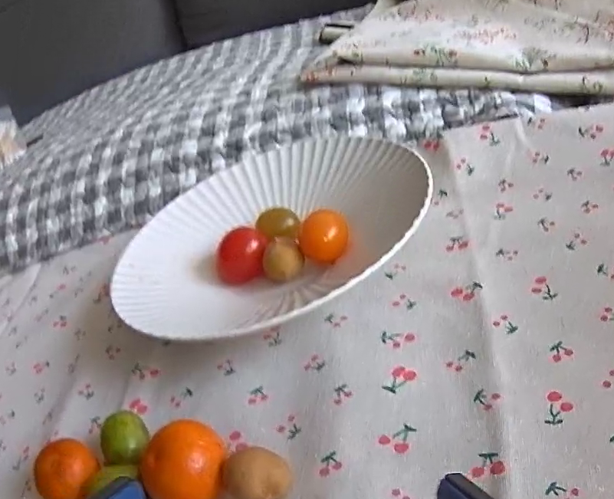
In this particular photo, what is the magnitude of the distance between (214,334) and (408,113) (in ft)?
0.873

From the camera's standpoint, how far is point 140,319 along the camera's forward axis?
0.325 meters

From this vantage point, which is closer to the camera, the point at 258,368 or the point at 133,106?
the point at 258,368

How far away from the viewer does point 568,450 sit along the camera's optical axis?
20.2 cm

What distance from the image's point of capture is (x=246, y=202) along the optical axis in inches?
17.15

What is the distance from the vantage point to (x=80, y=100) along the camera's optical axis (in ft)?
3.065

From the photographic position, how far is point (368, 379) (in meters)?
0.274

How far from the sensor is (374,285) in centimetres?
33.8

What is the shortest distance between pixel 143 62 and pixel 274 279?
30.81 inches

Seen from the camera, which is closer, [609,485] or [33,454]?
[609,485]

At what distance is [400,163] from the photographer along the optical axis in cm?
37.2

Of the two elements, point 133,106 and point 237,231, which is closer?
point 237,231

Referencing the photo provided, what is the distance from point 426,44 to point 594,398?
357 mm

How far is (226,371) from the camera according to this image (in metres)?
0.317

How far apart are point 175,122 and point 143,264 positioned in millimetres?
215

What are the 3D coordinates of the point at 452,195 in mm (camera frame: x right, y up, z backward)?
(101, 40, -391)

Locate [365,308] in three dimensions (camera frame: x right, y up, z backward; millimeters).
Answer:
(33, -33, -323)
